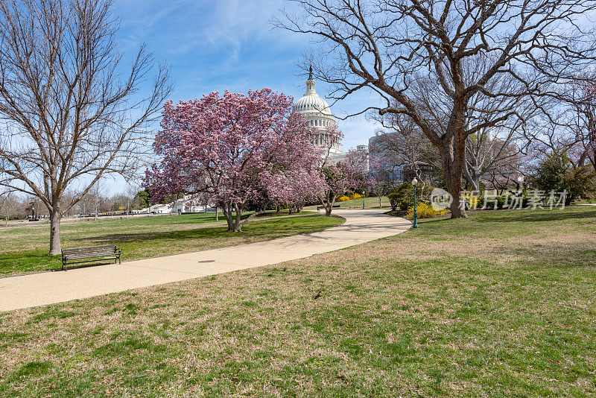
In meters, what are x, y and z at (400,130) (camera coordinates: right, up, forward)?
(8.64, 5.75, 28.03)

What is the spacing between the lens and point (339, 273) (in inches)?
308

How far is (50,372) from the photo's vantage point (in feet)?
11.7

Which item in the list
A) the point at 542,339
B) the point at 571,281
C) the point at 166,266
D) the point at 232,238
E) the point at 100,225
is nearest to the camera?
the point at 542,339

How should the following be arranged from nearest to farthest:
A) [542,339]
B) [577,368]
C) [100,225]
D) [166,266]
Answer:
[577,368] < [542,339] < [166,266] < [100,225]

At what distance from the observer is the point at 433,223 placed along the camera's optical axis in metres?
19.3

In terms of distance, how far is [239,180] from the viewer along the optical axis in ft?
61.6

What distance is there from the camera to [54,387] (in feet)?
10.8

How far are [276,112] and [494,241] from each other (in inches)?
525

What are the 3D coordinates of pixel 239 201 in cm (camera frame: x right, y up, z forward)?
(-318, -14, 1809)

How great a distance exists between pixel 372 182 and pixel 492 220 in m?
28.0

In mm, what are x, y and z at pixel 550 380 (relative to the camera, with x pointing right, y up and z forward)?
(2360, -1693, 3102)

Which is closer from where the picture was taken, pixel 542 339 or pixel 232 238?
pixel 542 339

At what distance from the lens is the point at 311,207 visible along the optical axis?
56250mm

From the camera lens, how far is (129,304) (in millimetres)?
5926

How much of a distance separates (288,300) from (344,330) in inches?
62.7

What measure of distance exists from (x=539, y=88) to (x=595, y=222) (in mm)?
8277

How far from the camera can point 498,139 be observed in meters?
37.2

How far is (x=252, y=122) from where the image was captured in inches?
752

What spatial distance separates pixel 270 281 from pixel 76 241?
15.9 m

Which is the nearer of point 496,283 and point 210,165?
point 496,283

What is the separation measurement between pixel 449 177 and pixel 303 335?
59.8ft

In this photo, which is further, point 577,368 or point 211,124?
point 211,124
